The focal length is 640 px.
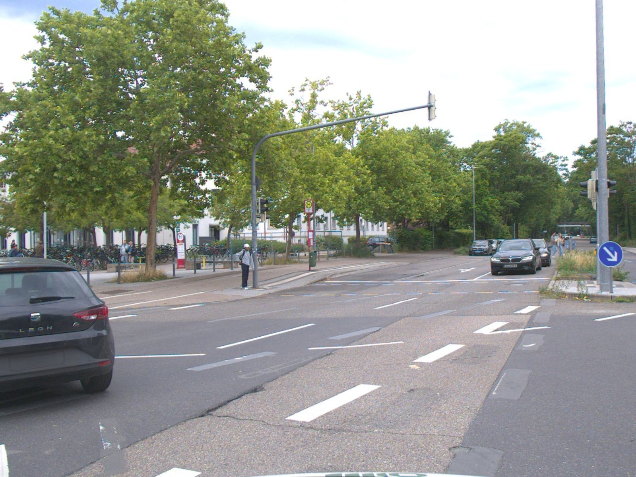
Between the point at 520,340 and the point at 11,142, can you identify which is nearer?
the point at 520,340

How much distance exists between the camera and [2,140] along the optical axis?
22425 millimetres

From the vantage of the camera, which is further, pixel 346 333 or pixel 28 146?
pixel 28 146

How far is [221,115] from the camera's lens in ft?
82.8

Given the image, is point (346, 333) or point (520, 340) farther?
point (346, 333)

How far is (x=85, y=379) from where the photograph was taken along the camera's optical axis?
6089mm

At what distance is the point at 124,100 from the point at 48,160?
774cm

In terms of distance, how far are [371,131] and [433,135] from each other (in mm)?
28115

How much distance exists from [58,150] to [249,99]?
6647 millimetres

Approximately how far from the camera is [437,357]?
28.1 ft

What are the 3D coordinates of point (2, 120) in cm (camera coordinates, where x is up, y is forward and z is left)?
(386, 2244, 1082)

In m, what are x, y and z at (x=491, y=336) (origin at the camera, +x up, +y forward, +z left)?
(-1.50, 10.15, -2.76)

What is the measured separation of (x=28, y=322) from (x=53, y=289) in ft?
1.17

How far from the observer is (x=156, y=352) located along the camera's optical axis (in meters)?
9.96

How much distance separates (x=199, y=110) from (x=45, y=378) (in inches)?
785

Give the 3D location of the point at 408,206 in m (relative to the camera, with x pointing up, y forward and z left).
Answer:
(2.42, 50.05, -7.10)

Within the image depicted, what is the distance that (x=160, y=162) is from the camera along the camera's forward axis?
27.1 meters

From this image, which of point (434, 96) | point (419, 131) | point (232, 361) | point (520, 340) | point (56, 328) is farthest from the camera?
point (419, 131)

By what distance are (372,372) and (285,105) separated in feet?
106

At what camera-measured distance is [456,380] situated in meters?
6.98

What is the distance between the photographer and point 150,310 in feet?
58.1

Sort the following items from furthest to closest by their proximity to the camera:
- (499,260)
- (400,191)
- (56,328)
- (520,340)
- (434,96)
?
(400,191), (499,260), (434,96), (520,340), (56,328)

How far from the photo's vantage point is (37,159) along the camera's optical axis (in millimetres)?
21059
